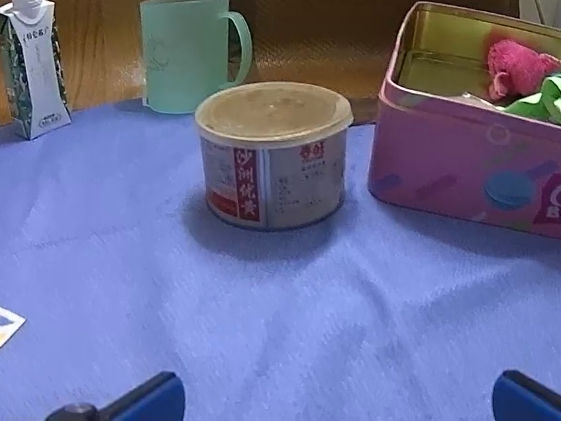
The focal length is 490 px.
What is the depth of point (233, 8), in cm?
42.8
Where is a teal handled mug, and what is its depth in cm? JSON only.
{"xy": [184, 28], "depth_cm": 35.1}
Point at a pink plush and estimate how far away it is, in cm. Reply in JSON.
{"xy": [518, 70], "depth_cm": 41.2}
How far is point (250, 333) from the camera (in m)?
0.20
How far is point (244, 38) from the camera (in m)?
0.36
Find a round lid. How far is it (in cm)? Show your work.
Pixel: (272, 112)
Edge pixels: (195, 114), (352, 114)
Size in the image = 352 - 195 = 157 px
Real size ~ 8.2 cm
Distance = focal length * real size / size in the image = 490 * 8.2 / 157 = 25.6 cm
